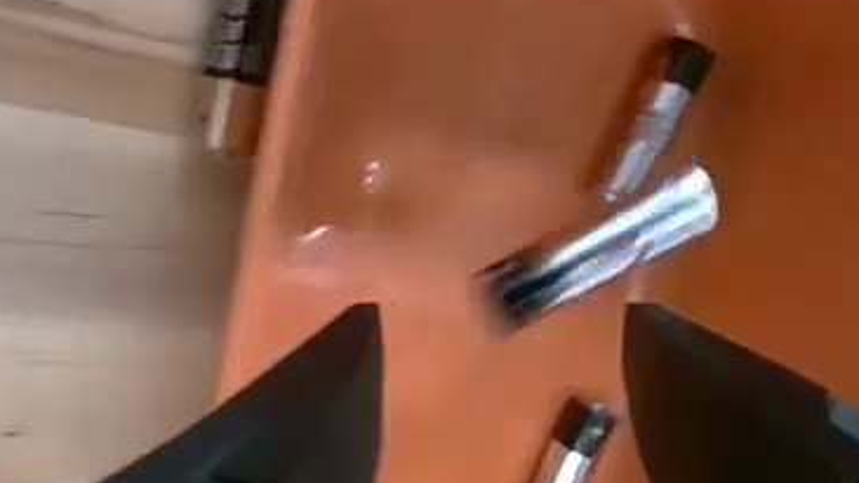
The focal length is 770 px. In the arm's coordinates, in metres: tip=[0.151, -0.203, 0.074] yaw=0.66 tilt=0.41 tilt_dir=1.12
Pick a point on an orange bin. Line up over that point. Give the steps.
Orange bin: at (808, 83)
Spot straight below the gripper: (361, 221)
Error right in the picture ≈ 0.113 m
Error up in the picture ≈ 0.033 m
Picture right, in the arm's axes = (cos(yaw), sin(yaw)) = (cos(0.66), sin(0.66)) = (0.790, 0.613)
Picture up, in the arm's axes = (-sin(yaw), cos(yaw)) = (-0.613, 0.790)
Move = error right × picture right + error up × picture up = 0.113 × (0.790, 0.613) + 0.033 × (-0.613, 0.790) = (0.069, 0.095) m
New position = tip + move = (0.151, -0.203) + (0.069, 0.095) = (0.220, -0.108) m
Distance to move = √(0.069² + 0.095²) = 0.117 m
Lined up before moving (within 0.02 m)? 0.117 ≥ 0.02, so no
